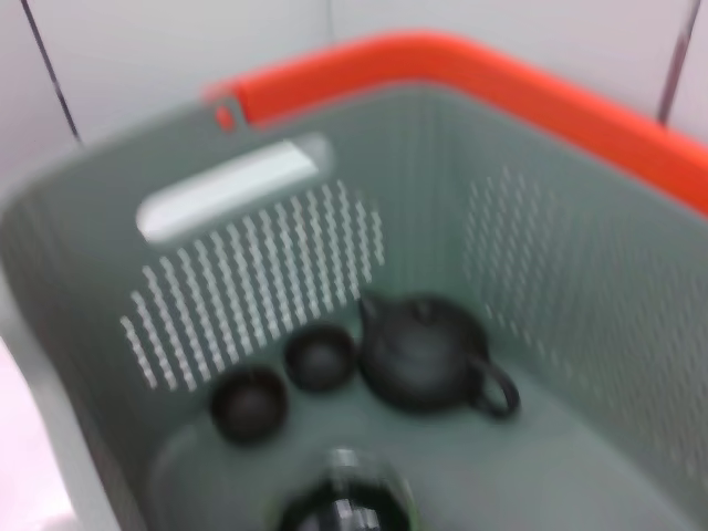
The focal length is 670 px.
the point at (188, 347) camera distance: 40.0 centimeters
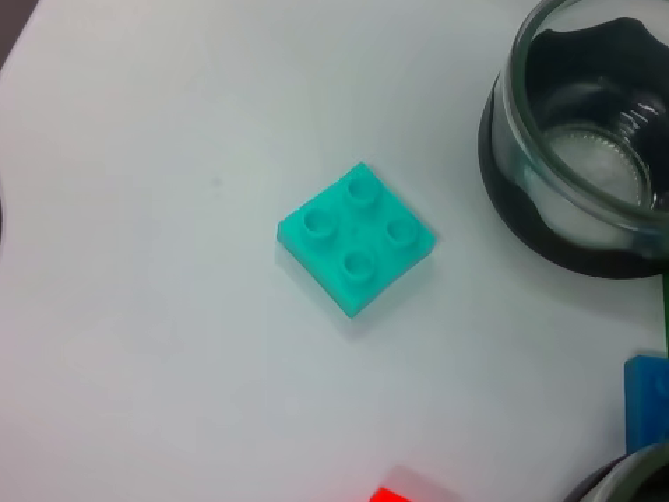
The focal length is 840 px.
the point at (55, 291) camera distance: 22.1 centimeters
